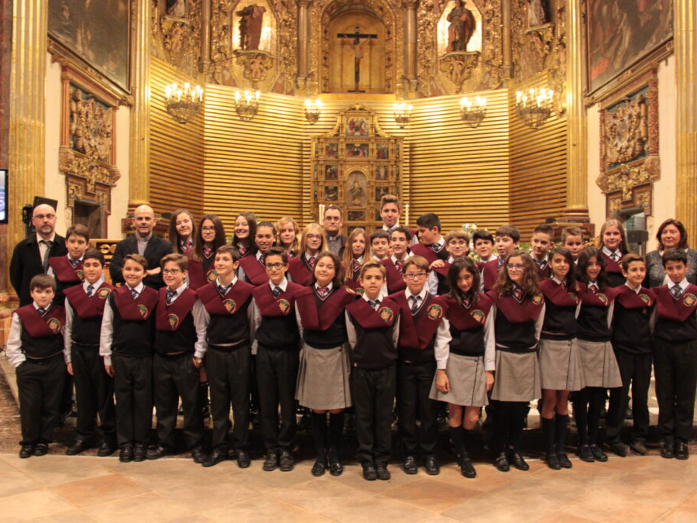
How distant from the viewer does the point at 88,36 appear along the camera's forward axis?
9822 mm

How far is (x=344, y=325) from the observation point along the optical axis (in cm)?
397

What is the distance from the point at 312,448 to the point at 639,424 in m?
2.29

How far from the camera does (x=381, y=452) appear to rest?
3863mm

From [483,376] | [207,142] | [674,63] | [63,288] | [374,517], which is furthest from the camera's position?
[207,142]

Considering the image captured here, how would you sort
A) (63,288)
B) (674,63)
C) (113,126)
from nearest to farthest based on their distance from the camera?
(63,288)
(674,63)
(113,126)

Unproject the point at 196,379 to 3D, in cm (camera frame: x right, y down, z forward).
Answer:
(-102, 79, 418)

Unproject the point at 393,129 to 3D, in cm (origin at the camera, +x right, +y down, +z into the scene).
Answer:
(105, -305, 1432)

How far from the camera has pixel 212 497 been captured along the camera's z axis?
3.40 m

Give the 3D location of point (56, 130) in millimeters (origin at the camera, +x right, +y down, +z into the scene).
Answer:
(-4121, -1851, 8878)

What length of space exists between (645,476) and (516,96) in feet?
30.6

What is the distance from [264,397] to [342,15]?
42.7 ft

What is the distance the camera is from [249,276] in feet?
14.7

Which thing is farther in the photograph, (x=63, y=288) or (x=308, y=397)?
(x=63, y=288)

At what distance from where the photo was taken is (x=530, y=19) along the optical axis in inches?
487

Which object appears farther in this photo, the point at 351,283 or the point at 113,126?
the point at 113,126

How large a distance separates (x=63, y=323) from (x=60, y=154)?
5323 mm

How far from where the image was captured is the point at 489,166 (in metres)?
13.6

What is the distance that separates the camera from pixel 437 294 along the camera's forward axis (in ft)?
14.8

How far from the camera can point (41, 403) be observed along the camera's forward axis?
14.0 ft

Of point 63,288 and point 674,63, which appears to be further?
point 674,63

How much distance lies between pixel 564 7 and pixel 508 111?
2405mm

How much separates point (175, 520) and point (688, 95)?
7.68 metres
